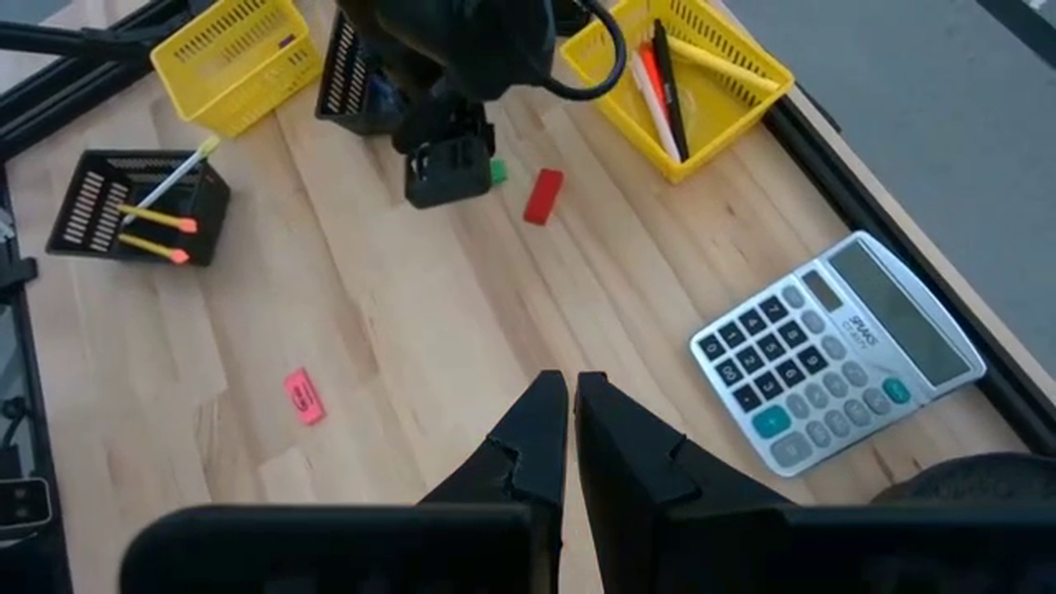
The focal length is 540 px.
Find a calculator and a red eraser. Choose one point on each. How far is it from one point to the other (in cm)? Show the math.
Calculator: at (842, 348), depth: about 36.5 cm
Red eraser: at (551, 179), depth: about 47.0 cm
Offset in the image plane: about 23.9 cm
Depth offset = 47.0 - 36.5 = 10.5 cm
Total distance = sqrt(offset in the image plane^2 + depth offset^2) = sqrt(23.9^2 + 10.5^2) = 26.1 cm
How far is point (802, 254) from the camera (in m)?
0.412
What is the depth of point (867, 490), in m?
0.361
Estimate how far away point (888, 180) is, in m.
1.196
